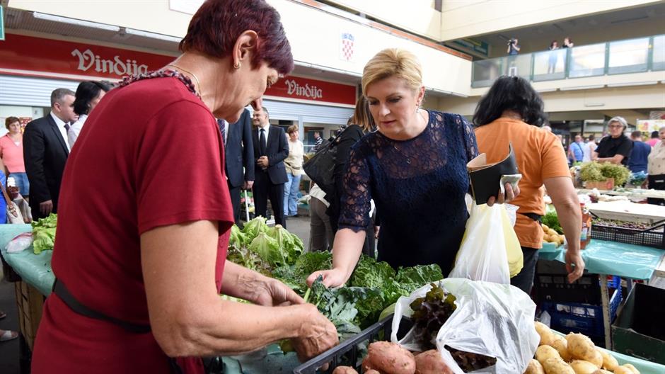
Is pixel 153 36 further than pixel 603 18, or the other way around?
pixel 603 18

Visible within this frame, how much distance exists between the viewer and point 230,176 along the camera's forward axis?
470 centimetres

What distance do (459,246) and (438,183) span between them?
0.36 m

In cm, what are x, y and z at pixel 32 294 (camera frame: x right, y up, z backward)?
(-195, -70, -267)

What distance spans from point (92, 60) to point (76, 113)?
178 inches

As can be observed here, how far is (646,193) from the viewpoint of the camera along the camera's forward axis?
227 inches

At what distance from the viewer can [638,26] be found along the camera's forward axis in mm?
16812

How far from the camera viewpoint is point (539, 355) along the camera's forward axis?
55.6 inches

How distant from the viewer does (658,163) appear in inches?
285

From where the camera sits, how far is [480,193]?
179 centimetres

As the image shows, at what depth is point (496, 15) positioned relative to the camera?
1680 cm

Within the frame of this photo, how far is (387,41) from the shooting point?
1301cm

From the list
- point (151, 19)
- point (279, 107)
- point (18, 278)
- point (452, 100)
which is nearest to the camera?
point (18, 278)

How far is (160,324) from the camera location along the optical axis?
0.78m

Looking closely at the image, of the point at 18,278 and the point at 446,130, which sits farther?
the point at 18,278

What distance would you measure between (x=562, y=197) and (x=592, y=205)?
2.12 meters

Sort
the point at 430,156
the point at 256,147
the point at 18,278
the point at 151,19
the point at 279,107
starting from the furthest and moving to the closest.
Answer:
the point at 279,107
the point at 151,19
the point at 256,147
the point at 18,278
the point at 430,156

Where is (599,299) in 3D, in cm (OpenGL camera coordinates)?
(203, -85, -312)

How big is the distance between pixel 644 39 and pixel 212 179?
1698 centimetres

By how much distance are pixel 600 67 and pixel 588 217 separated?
14.3 m

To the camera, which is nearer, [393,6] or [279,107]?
[279,107]

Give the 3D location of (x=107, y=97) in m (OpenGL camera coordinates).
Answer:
(-0.52, 0.21, -0.95)

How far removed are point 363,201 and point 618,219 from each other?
3.22 m
